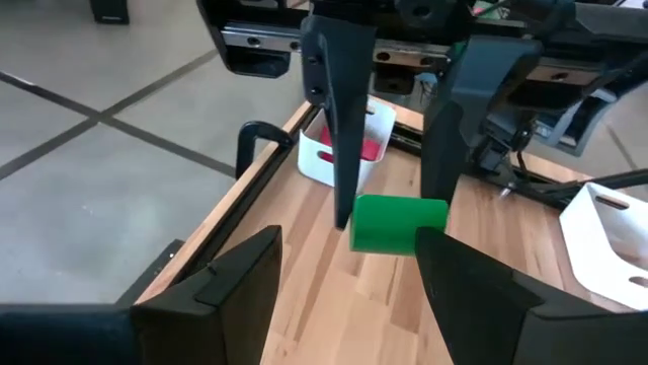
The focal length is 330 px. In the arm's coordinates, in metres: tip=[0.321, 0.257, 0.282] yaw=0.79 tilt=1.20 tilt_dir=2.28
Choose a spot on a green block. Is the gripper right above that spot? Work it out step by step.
Green block: pixel (388, 219)
Where the gripper would land: (356, 243)
Gap right in the picture ≈ 0.009 m
Gap up in the picture ≈ 0.004 m
Picture right, in the arm's axes = (cos(yaw), sin(yaw)) = (cos(0.79), sin(0.79)) = (0.704, 0.710)
Picture up, in the arm's axes = (-sin(yaw), cos(yaw)) = (-0.710, 0.704)
Move = gap right × picture right + gap up × picture up = 0.009 × (0.704, 0.710) + 0.004 × (-0.710, 0.704) = (0.003, 0.009) m
Goal = tip + move = (0.321, 0.257) + (0.003, 0.009) = (0.324, 0.266) m
Distance to move = √(0.003² + 0.009²) = 0.009 m
Lined up (within 0.02 m)? 0.009 < 0.02, so yes
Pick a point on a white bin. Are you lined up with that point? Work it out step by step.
White bin: pixel (316, 167)
Where the gripper would land: (356, 243)
Gap right in the picture ≈ 0.021 m (measured parallel to the ground, though from here the point appears left of the landing spot)
Gap up in the picture ≈ 0.360 m
Picture right, in the arm's axes = (cos(yaw), sin(yaw)) = (cos(0.79), sin(0.79)) = (0.704, 0.710)
Picture up, in the arm's axes = (-sin(yaw), cos(yaw)) = (-0.710, 0.704)
Move = gap right × picture right + gap up × picture up = 0.021 × (0.704, 0.710) + 0.360 × (-0.710, 0.704) = (-0.241, 0.268) m
Goal = tip + move = (0.321, 0.257) + (-0.241, 0.268) = (0.080, 0.525) m
Distance to move = √((-0.241)² + 0.268²) = 0.360 m
Lined up (within 0.02 m)? 0.360 ≥ 0.02, so no
